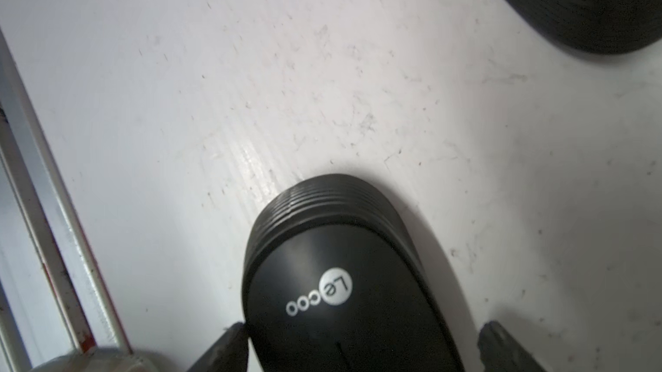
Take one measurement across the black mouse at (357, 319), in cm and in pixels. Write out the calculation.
Physical size ≈ 5.4 cm
Endpoints: (259, 360), (430, 290)
Apparent size = √((430 - 259)² + (360 - 290)²) = 185 px
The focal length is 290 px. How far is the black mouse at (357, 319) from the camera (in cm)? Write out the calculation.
Depth = focal length · physical size / apparent size = 290 · 5.4 / 185 = 8.5 cm
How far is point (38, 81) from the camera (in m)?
0.132
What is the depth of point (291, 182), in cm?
11.8
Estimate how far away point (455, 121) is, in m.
0.113
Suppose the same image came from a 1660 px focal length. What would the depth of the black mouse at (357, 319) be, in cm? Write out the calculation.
Depth = focal length · physical size / apparent size = 1660 · 5.4 / 185 = 48.5 cm
